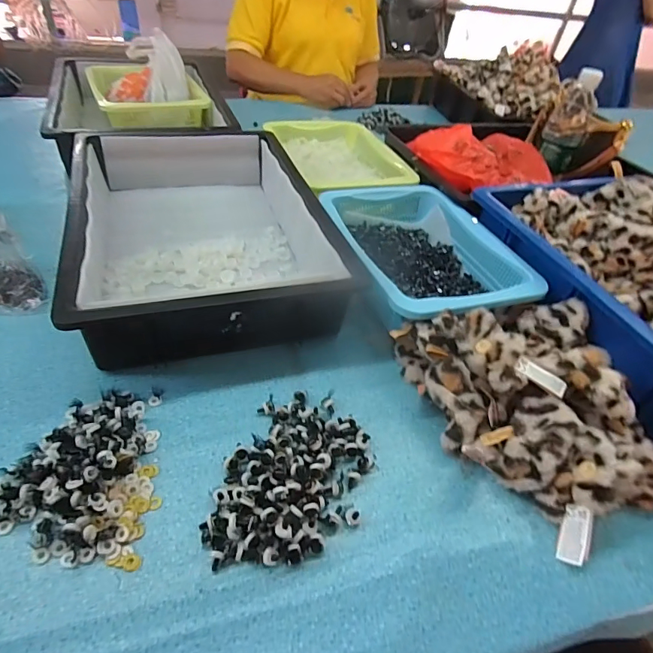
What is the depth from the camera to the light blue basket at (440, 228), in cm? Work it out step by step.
Opposite edges: (319, 196), (546, 292)
Physical size across the view ≈ 34.5 cm
Size in the image = √((546 - 319)² + (292 - 196)²) = 246 px
Focal length ≈ 440 px
Distance from the camera = focal length · physical size / size in the image = 440 · 34.5 / 246 = 61.7 cm
